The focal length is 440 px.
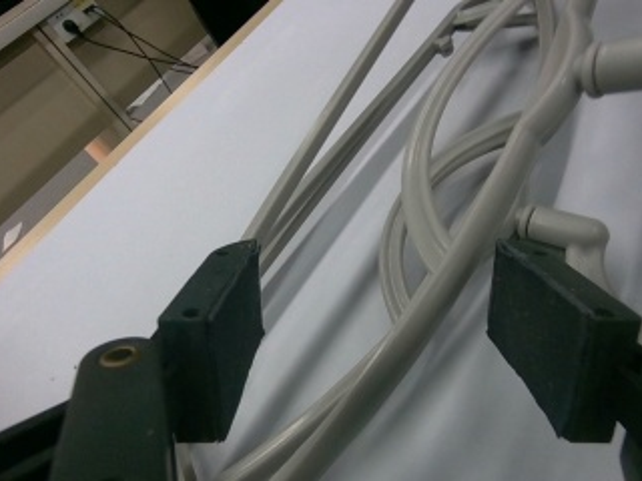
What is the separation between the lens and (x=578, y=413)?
72 millimetres

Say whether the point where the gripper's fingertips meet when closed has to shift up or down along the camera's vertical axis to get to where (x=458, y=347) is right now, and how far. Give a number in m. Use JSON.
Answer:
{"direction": "down", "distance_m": 0.034}

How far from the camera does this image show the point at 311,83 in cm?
36.5

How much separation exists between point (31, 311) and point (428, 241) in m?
0.299

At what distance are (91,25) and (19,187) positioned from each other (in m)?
0.596

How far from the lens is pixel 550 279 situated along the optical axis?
0.261 feet

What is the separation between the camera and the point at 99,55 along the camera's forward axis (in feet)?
5.049

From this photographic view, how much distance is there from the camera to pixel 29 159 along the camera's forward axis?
1477mm

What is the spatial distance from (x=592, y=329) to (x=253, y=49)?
0.479 metres

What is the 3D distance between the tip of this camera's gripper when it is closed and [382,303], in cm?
8.5

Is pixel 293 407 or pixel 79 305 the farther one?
pixel 79 305

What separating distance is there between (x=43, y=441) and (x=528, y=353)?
0.280 feet

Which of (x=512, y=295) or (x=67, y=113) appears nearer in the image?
(x=512, y=295)

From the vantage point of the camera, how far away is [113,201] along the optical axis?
1.234 ft

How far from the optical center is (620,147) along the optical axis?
7.61 inches

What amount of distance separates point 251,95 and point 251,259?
1.100 ft

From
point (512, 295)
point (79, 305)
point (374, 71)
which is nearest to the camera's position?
point (512, 295)

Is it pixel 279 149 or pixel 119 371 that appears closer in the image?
pixel 119 371

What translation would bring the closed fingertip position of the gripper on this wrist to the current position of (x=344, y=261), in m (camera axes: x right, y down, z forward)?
(-0.003, 0.003, 0.108)

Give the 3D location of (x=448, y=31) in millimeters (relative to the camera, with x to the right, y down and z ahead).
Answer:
(82, -135, 276)

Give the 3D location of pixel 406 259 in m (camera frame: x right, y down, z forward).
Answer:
(0.040, 0.009, 0.204)

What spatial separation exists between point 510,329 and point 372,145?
19.8 cm

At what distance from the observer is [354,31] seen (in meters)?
0.399

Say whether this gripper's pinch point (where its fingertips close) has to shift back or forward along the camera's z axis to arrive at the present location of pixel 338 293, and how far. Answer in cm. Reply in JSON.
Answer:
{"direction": "forward", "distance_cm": 9.6}

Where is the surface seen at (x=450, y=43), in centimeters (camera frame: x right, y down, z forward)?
(8.4, -12.8, 27.6)

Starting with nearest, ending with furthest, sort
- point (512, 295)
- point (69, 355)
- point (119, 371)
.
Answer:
1. point (119, 371)
2. point (512, 295)
3. point (69, 355)

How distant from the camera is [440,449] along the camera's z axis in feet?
0.477
